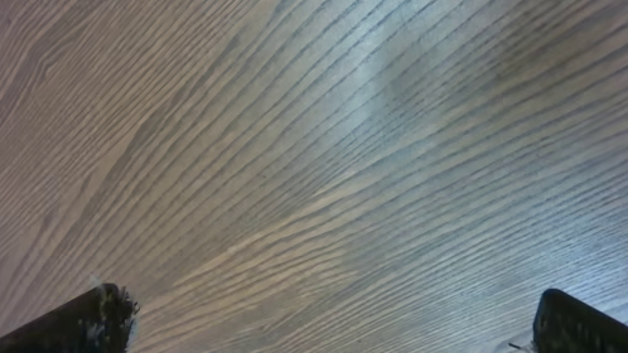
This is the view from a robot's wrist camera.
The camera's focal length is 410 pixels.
**Question:** Which is at less depth: pixel (450, 145) or pixel (199, 291)?
[A] pixel (450, 145)
[B] pixel (199, 291)
**Answer:** A

**Question:** For pixel (426, 281) and pixel (381, 92), whose distance to the camera is larger?
[A] pixel (381, 92)
[B] pixel (426, 281)
**Answer:** B

**Question:** Depth comparison between pixel (120, 104) and pixel (617, 138): which is farther?
[A] pixel (617, 138)
[B] pixel (120, 104)
**Answer:** B

**Question:** Depth of pixel (284, 204) from the viewer?
[A] 106.5 centimetres
[B] 16.7 centimetres
[C] 30.9 centimetres
[D] 57.4 centimetres
**Answer:** C

